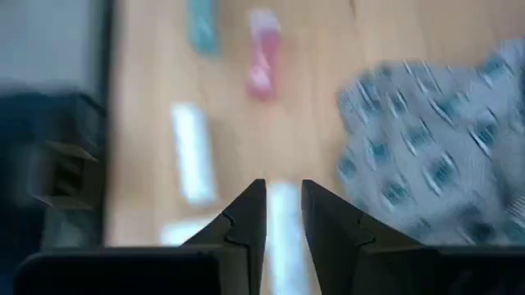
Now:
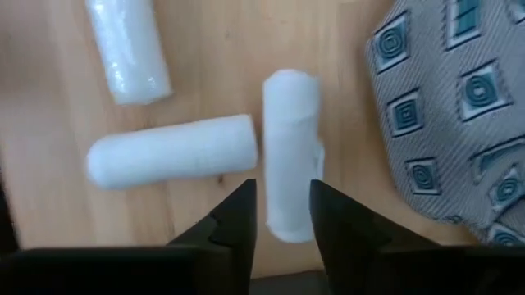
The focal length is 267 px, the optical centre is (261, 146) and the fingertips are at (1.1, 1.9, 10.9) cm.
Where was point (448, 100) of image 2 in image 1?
[377, 202]
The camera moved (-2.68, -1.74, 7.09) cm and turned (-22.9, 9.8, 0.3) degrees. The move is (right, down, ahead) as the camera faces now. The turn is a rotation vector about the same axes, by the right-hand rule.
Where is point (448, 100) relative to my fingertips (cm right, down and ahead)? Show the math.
In image 1: (377, 202)
Lens distortion: small
With the camera's turn undone = (377, 202) rotated by (22.9, -9.8, -0.3) degrees = (325, 93)
Shift in x = 325 - 448 = -123 px
Pixels from centre = 325 - 261 = 64 px
Depth = (focal length · move right - pixels from centre · move ahead) / shift = (267 · (-2.68) - 64 · 7.09) / (-123) = (-715.56 - 453.76) / (-123) = -1169.32 / (-123) = 9.5 cm
Right of the camera = (x - centre x) · depth / focal length = (448 - 261) · 9.5 / 267 = 6.7 cm
Down from the camera = (y - centre y) · depth / focal length = (100 - 146) · 9.5 / 267 = -1.6 cm
From the fingertips = (right, down, depth) - fingertips = (6.7, -1.6, 9.5) - (1.1, 1.9, 10.9) = (5.6, -3.5, -1.4) cm
Between the fingers? no
